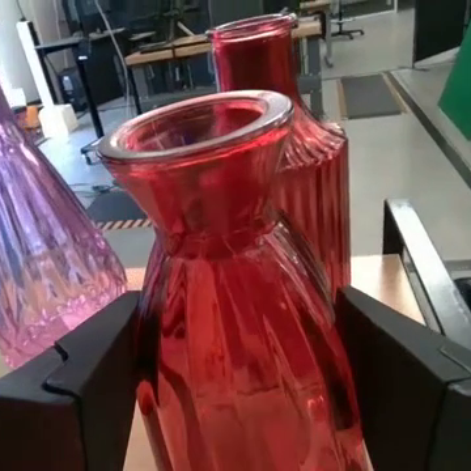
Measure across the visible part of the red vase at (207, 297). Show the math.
Real span ≈ 3.8 cm
Edges: (141, 310), (322, 275)
Span in pixels = √((322 − 141)² + (310 − 275)²) = 184 px
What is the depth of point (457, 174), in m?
2.368
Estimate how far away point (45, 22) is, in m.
3.633
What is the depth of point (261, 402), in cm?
8.0
